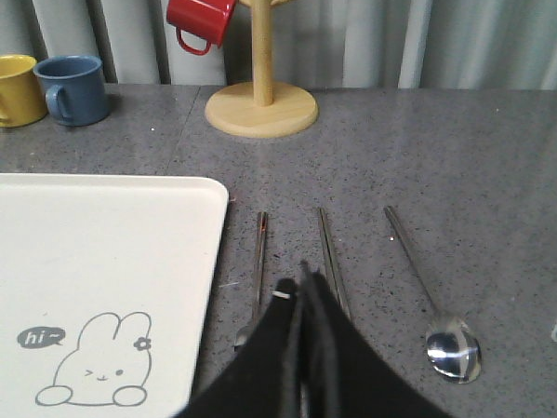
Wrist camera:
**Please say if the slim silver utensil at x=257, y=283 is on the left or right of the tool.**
Pretty sure it's left.

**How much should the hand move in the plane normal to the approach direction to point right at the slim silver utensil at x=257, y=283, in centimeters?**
Shift 3.5 cm to the left and 12.9 cm down.

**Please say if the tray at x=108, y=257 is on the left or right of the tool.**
Pretty sure it's left.

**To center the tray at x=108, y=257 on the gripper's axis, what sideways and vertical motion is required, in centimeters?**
The sideways and vertical offset from the gripper's axis to the tray at x=108, y=257 is 16.0 cm to the left and 11.9 cm down.

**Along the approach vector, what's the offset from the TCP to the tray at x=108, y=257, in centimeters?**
24.0 cm more.

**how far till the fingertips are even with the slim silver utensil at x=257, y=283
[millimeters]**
Around 216 mm to go.

